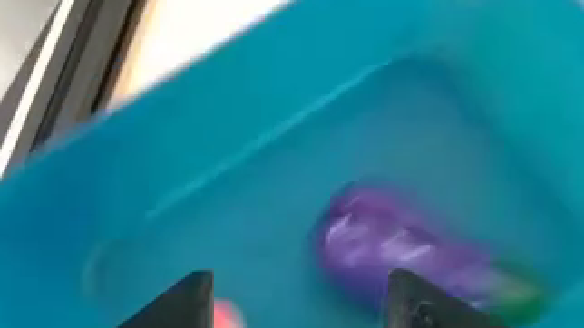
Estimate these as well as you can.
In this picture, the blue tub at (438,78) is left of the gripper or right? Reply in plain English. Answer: I'd say right.
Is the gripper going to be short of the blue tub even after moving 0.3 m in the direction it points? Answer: no
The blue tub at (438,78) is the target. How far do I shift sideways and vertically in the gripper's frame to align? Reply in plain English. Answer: The gripper should go 0.062 m to the right and 0.020 m up.
